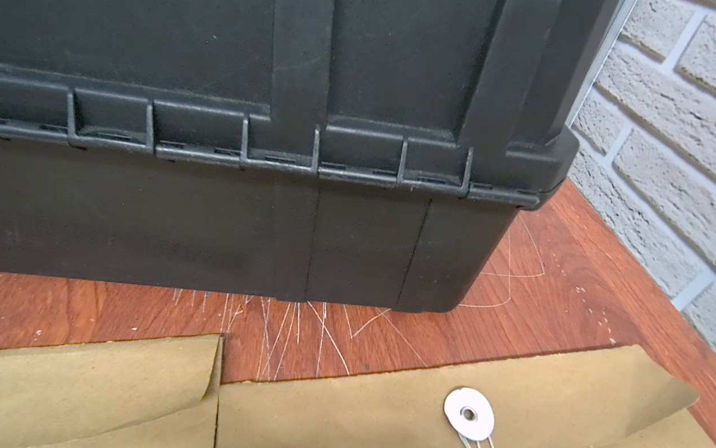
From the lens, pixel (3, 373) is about 15.9 cm away.
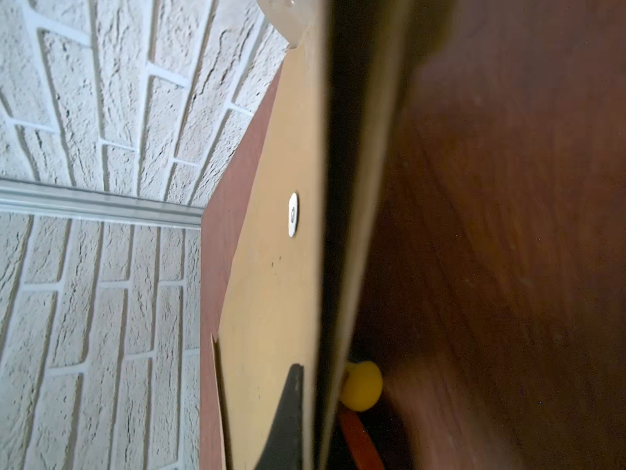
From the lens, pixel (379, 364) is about 12.2 cm away.
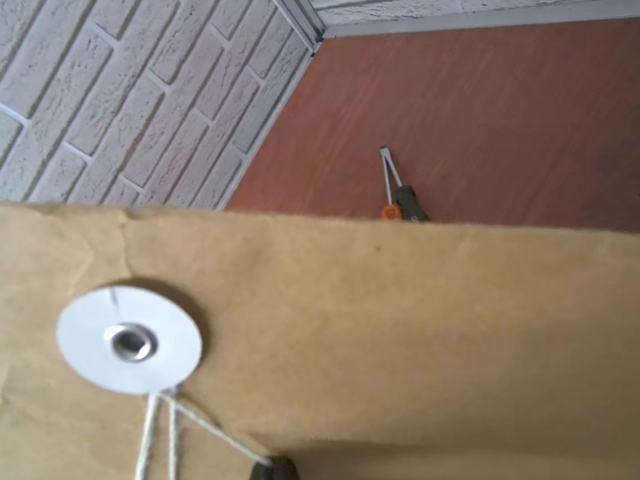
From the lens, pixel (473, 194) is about 38.8 cm away.
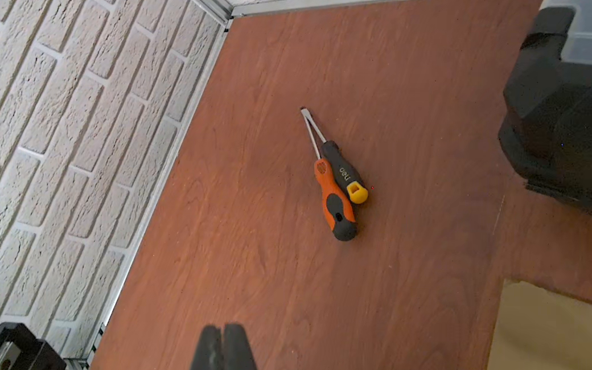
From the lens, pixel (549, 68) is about 23.2 cm away.
